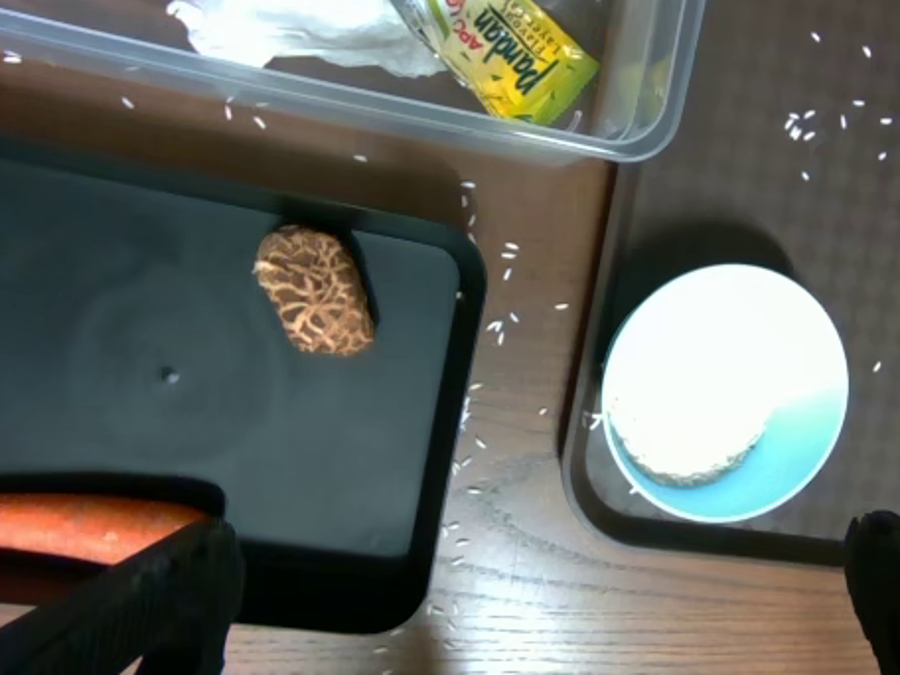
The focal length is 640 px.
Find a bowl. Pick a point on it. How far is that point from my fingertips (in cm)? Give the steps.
Where the fingertips would meet: at (539, 547), depth ≈ 9.5 cm
Bowl: at (731, 318), depth ≈ 31.7 cm
Ahead = object depth − fingertip depth = 31.7 − 9.5 = 22.2 cm
Right of the fingertips ≈ 9.2 cm
Down from the fingertips ≈ -3.4 cm
Distance = √(ahead² + right² + down²) = √(22.2² + 9.2² + (-3.4)²) = 24.3 cm
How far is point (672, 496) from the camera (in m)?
0.307
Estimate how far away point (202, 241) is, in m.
0.292
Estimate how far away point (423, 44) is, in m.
0.289
